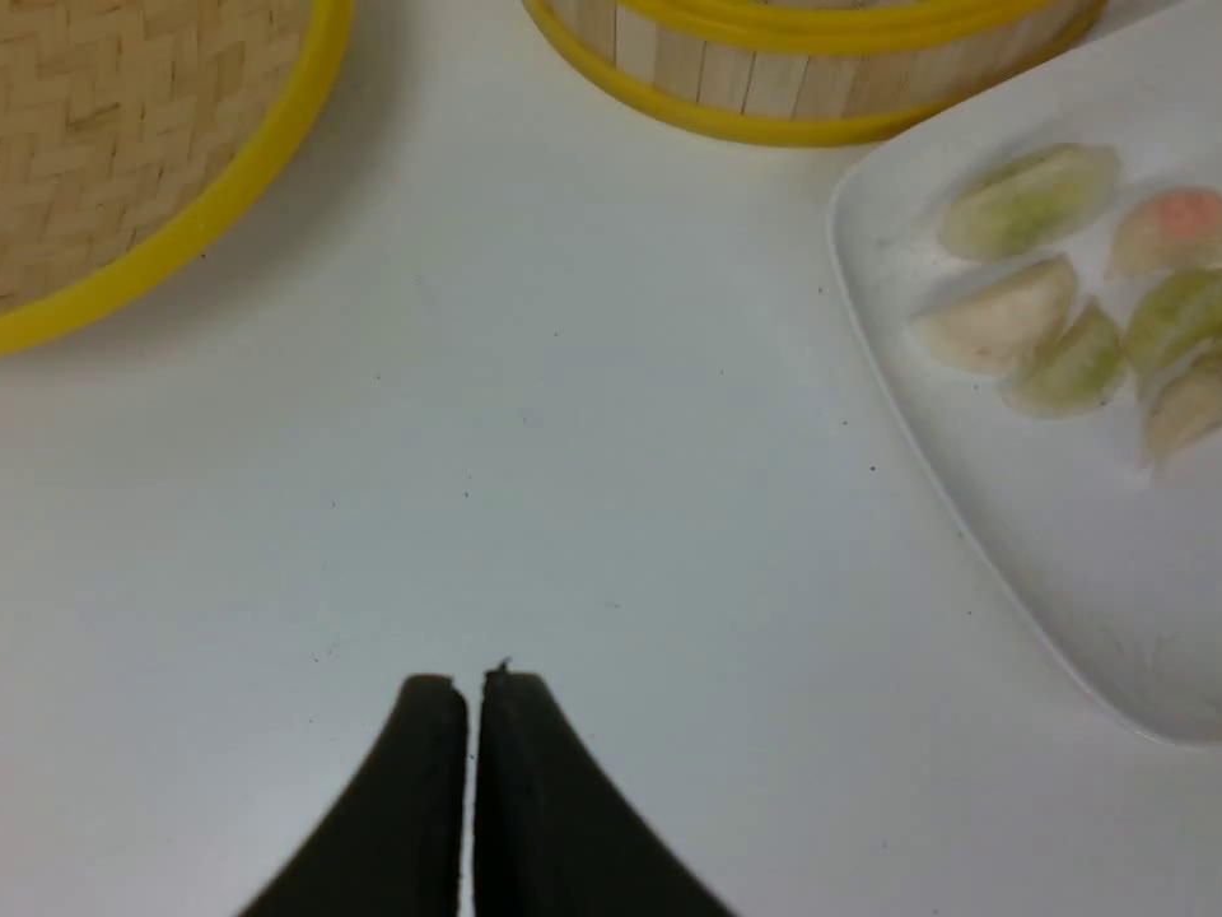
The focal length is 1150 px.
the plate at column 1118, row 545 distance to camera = 38.0 cm.
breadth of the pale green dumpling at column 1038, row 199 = 3.1 cm.
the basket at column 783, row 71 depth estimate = 39.9 cm.
